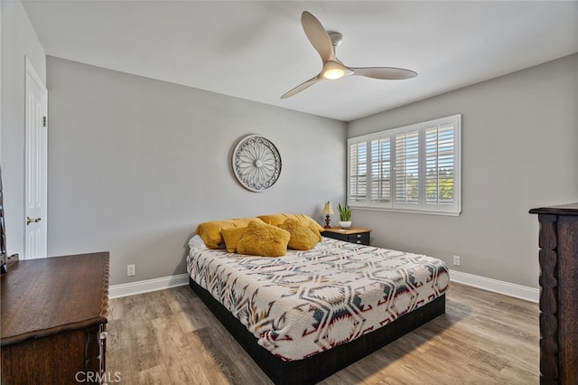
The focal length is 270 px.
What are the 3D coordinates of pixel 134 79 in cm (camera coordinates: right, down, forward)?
(-182, -132, 316)

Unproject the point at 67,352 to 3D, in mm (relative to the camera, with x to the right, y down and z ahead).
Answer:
(-663, 476, 804)

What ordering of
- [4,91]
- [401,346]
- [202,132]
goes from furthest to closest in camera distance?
[202,132] > [401,346] > [4,91]

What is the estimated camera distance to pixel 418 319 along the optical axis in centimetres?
240

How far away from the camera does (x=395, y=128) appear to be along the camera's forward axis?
14.1 ft

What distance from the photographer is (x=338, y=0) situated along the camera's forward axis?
1.95 metres

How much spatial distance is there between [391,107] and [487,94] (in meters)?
1.29

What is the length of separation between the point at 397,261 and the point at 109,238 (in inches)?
122

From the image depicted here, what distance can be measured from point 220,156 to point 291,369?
2806mm

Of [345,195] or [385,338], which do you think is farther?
[345,195]

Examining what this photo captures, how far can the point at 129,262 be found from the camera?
3.14 m

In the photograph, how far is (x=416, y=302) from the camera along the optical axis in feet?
7.44

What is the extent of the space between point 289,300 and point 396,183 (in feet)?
10.4

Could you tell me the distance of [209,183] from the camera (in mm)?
3662

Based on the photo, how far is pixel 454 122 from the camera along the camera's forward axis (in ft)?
11.7

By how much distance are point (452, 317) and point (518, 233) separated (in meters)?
1.36

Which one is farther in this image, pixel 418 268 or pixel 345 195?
pixel 345 195

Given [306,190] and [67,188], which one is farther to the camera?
[306,190]

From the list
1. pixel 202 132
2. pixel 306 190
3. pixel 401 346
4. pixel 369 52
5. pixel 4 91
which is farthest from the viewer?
pixel 306 190

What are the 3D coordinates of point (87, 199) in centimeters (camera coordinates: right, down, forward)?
(-218, 7, 291)

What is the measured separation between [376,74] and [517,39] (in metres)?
1.30

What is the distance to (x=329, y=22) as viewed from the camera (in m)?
2.19

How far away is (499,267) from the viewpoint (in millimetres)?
3201
